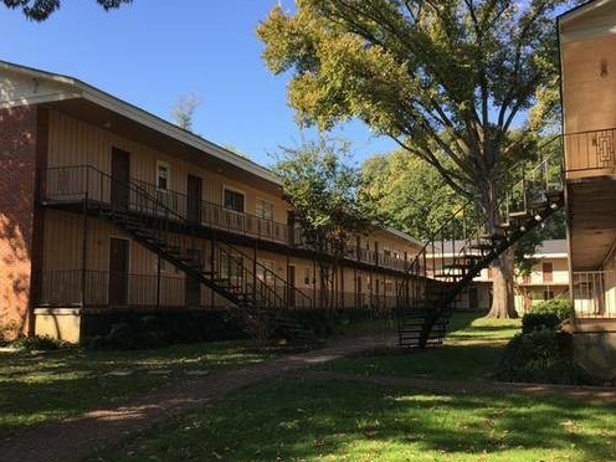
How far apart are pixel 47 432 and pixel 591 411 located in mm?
6730

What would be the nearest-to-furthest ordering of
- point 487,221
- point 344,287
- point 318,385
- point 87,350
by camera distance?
point 318,385, point 87,350, point 487,221, point 344,287

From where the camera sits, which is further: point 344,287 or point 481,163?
point 344,287

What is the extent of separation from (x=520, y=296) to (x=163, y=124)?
1627 inches

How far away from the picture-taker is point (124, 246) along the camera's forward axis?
23622 millimetres

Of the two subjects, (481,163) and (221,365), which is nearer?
(221,365)

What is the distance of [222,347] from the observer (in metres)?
19.6

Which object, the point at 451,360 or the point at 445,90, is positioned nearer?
the point at 451,360

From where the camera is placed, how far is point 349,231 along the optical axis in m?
27.1

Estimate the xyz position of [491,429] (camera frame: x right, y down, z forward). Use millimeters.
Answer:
(2090, 2260, 7953)

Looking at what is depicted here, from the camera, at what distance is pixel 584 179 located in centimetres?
1321

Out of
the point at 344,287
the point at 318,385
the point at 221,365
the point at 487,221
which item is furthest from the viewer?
the point at 344,287

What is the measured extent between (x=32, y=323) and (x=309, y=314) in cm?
1011

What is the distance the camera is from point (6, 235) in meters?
20.5

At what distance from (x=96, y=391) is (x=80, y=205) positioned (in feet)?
32.4

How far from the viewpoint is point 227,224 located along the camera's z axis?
1142 inches

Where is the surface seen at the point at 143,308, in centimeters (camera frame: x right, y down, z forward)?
(-506, 239, 2186)

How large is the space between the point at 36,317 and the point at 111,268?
11.7 ft

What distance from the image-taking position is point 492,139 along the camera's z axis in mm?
30056

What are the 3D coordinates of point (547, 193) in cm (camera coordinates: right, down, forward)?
(506, -80, 1478)

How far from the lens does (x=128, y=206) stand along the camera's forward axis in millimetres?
22801

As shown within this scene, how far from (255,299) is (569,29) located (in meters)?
10.6

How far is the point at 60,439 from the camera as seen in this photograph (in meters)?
8.06
